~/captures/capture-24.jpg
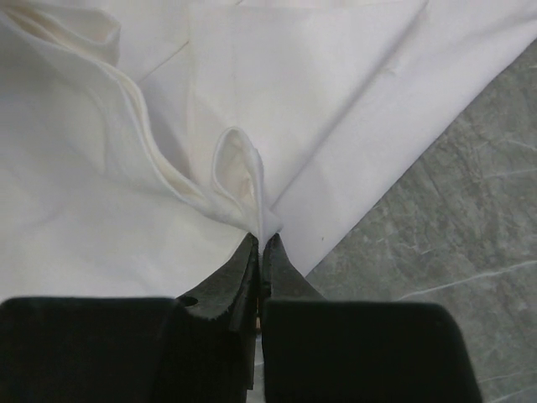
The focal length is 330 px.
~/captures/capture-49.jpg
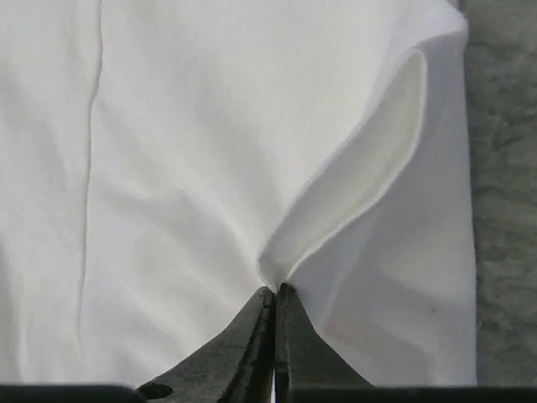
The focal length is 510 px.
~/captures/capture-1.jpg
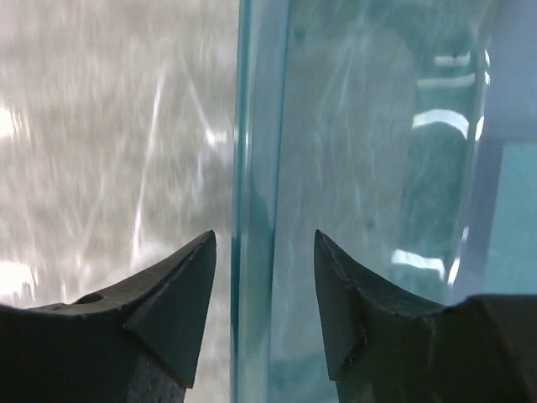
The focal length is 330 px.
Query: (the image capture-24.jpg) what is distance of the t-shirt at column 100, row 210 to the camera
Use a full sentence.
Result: Looking through the camera, the t-shirt at column 100, row 210 is about 7.7 in away.
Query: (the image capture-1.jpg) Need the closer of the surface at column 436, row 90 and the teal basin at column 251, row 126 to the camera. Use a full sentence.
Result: Of the teal basin at column 251, row 126 and the surface at column 436, row 90, the one nearer the lens is the teal basin at column 251, row 126.
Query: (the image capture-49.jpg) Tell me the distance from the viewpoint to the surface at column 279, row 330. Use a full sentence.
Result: By my estimate, the surface at column 279, row 330 is 4.2 in from the camera.
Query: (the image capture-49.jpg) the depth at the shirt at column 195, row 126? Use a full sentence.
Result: The distance from the camera to the shirt at column 195, row 126 is 8.1 in.
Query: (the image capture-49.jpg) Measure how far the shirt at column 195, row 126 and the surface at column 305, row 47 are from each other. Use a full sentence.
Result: From the shirt at column 195, row 126 to the surface at column 305, row 47 it is 2.1 in.
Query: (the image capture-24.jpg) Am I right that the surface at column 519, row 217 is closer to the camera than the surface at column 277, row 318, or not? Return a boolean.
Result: False
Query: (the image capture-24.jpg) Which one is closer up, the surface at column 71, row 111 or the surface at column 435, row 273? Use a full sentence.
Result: Depth-wise, of the surface at column 71, row 111 and the surface at column 435, row 273, the nearer is the surface at column 71, row 111.
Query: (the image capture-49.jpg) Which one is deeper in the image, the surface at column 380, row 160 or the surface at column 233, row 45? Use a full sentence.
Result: Given the surface at column 233, row 45 and the surface at column 380, row 160, the farther one from the lens is the surface at column 233, row 45.
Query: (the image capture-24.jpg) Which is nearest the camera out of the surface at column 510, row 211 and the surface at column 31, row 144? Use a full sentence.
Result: For the surface at column 510, row 211 versus the surface at column 31, row 144, closer to the camera is the surface at column 31, row 144.
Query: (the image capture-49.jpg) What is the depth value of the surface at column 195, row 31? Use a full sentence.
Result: From where the picture was taken, the surface at column 195, row 31 is about 8.1 in away.
